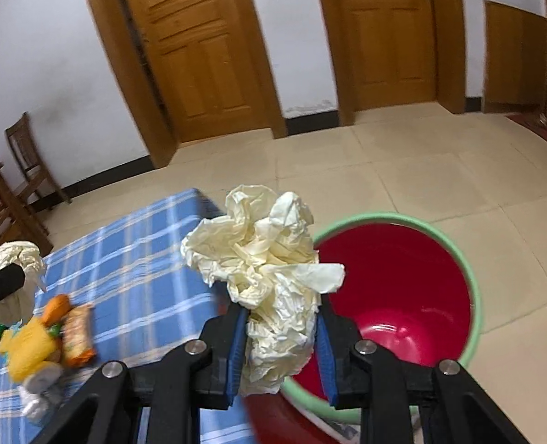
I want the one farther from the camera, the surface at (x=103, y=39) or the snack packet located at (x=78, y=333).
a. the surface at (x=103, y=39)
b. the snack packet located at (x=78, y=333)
a
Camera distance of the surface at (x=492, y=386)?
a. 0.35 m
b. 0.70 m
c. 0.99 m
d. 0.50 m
d
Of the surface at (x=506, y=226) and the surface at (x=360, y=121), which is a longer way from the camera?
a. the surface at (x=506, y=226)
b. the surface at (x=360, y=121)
b
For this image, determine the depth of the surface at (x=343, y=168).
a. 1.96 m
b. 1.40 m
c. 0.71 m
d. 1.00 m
b
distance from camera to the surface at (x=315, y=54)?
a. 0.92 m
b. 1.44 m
b
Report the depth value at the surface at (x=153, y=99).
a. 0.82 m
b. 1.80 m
b
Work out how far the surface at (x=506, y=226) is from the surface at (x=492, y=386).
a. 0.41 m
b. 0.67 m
b
